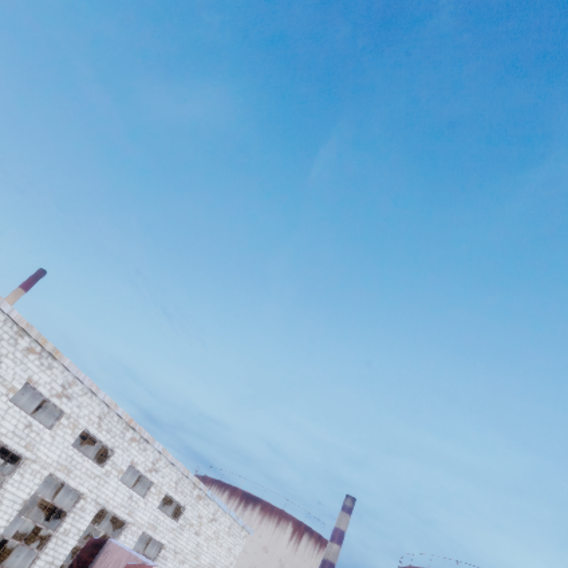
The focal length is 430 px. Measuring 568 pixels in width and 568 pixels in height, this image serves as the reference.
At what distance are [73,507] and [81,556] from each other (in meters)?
18.8

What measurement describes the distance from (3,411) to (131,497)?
34.9ft

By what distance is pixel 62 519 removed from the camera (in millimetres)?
23811

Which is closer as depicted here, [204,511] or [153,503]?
[153,503]

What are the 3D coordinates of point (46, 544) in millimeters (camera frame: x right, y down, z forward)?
(-12174, 13537, 23105)

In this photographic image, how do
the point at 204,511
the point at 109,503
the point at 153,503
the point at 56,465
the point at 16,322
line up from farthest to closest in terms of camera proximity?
the point at 204,511
the point at 153,503
the point at 109,503
the point at 56,465
the point at 16,322

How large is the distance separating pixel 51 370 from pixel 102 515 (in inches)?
730

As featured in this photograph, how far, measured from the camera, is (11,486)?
2121cm

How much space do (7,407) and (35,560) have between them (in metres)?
8.57

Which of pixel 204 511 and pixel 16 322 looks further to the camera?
pixel 204 511

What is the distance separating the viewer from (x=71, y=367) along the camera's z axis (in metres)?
22.9

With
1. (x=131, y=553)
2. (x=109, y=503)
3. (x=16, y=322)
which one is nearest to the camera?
(x=131, y=553)

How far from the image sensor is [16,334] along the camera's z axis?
20756 mm

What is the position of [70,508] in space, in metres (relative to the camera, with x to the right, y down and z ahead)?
(-11.45, 12.22, 24.12)

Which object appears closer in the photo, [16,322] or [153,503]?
[16,322]

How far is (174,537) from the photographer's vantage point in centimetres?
3096

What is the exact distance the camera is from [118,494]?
26.5 metres

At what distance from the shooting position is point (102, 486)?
2548 cm

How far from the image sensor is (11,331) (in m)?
20.5

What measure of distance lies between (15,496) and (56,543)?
4.15 metres

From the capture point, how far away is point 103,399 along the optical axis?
80.9ft

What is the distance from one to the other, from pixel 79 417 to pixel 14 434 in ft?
10.7

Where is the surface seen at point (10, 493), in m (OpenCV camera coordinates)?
(-12.81, 9.94, 21.19)
